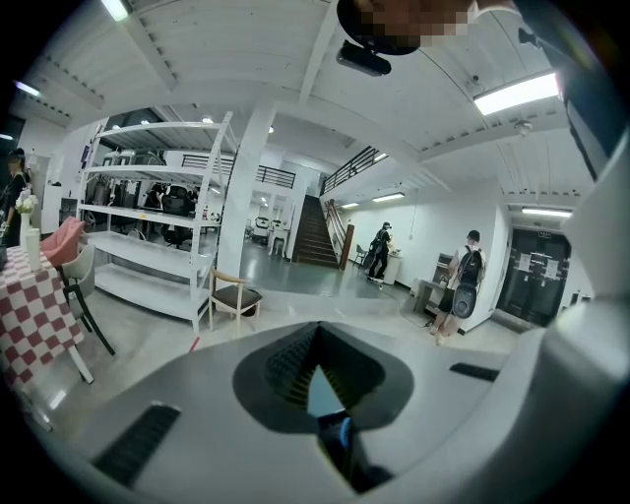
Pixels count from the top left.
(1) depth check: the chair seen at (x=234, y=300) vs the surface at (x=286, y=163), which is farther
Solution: The surface at (x=286, y=163).
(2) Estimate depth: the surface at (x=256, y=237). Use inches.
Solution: About 215.3 in.
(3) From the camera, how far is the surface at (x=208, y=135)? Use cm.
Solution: About 94.6 cm.
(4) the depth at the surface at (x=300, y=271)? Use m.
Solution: About 2.872 m.
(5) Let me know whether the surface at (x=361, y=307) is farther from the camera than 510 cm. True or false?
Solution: False.
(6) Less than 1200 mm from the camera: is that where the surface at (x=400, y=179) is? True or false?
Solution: False.
